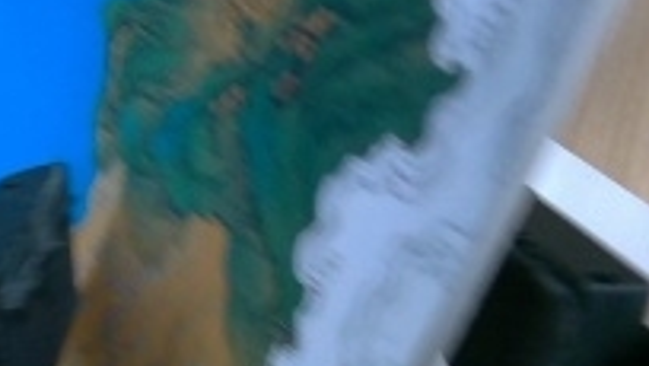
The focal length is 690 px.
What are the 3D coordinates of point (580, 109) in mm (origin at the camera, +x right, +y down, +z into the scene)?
(59, -17, 176)

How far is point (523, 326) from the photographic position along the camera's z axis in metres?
0.074

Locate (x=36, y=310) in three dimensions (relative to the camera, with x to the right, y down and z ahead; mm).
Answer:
(-31, 14, 70)

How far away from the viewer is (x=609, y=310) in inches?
2.72

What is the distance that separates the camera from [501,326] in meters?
0.079

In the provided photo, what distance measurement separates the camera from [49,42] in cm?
13.4

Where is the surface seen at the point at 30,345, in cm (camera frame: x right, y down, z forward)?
(-3.1, 1.7, 6.8)

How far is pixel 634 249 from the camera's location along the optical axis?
0.515 feet

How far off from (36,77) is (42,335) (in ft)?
0.245

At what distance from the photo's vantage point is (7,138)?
0.125m

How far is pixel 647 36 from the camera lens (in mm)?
190

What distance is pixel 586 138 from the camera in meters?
0.172

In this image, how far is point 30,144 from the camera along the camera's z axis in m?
0.125
